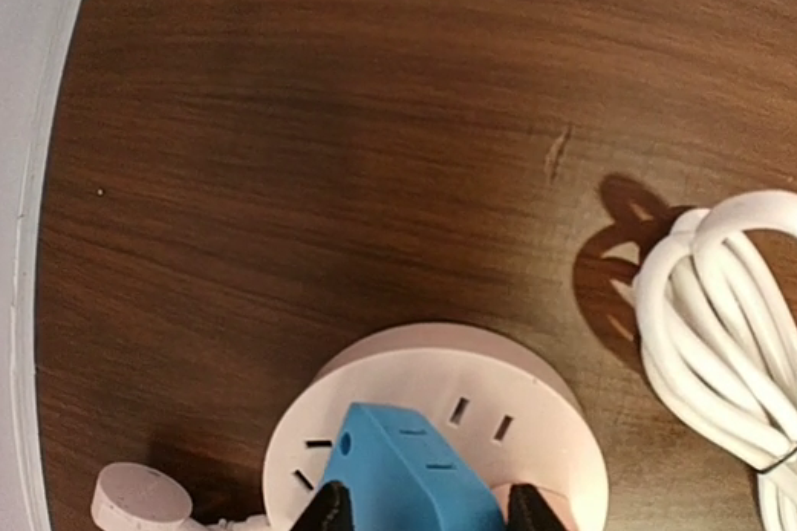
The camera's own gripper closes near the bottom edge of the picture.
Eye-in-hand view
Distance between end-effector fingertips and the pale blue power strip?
0.009 meters
